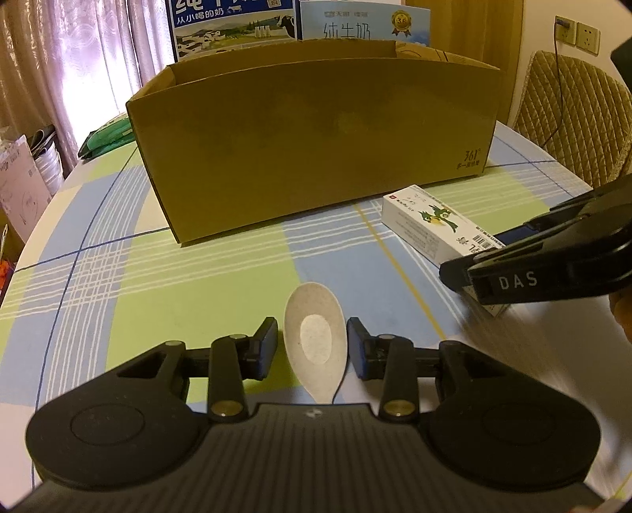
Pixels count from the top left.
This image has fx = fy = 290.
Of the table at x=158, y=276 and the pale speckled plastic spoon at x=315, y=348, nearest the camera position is the pale speckled plastic spoon.
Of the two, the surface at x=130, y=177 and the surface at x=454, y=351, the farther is the surface at x=130, y=177.
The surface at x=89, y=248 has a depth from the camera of 0.239 metres.
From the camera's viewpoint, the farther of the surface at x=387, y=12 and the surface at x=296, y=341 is the surface at x=387, y=12.
